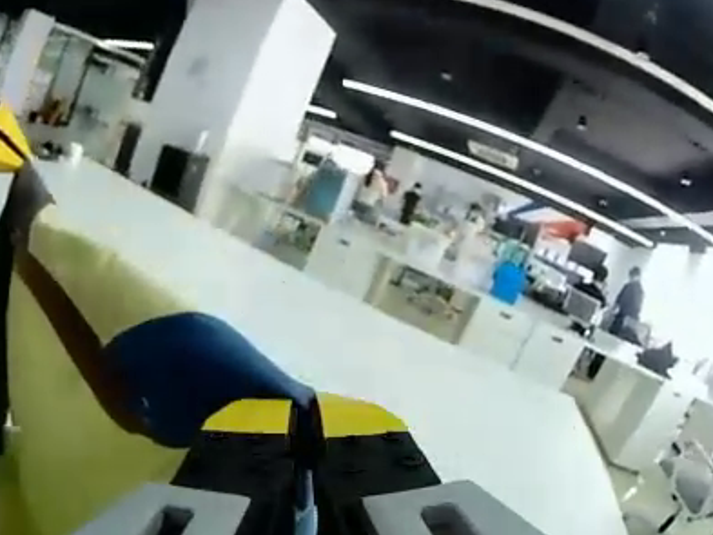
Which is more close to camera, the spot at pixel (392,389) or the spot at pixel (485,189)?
spot at pixel (392,389)
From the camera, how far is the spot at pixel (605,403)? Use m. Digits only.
2.62
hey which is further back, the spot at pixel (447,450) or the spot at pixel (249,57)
spot at pixel (249,57)
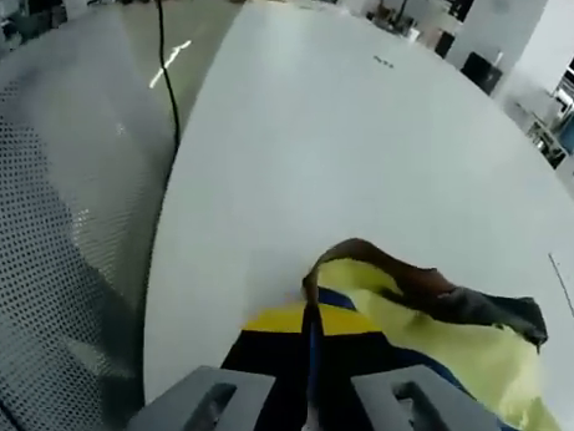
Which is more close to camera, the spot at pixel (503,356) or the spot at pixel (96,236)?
spot at pixel (503,356)
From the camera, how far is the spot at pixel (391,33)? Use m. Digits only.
1.11
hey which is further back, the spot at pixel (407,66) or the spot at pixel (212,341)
spot at pixel (407,66)
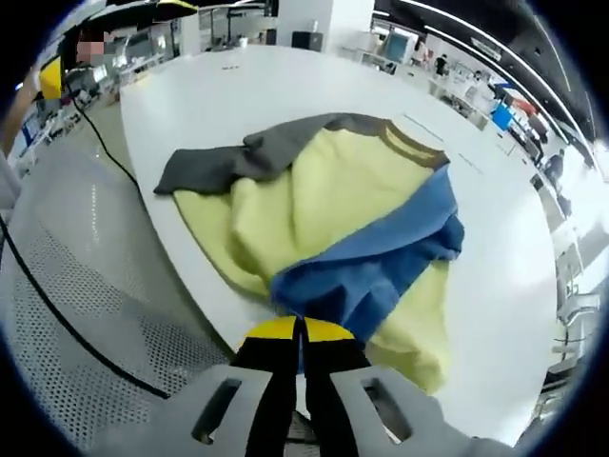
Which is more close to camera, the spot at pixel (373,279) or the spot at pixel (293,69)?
spot at pixel (373,279)
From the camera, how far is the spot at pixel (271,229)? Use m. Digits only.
0.19
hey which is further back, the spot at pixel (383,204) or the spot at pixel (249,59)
spot at pixel (249,59)
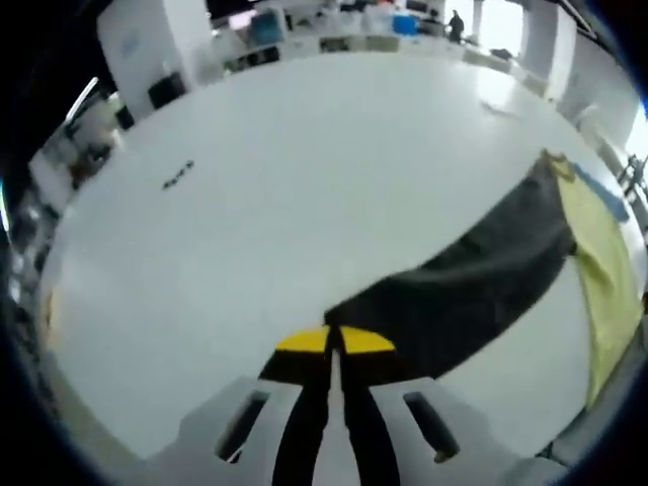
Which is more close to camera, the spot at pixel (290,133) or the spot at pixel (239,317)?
spot at pixel (239,317)
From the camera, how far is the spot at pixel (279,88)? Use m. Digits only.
0.42
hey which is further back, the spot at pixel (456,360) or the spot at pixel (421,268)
spot at pixel (421,268)
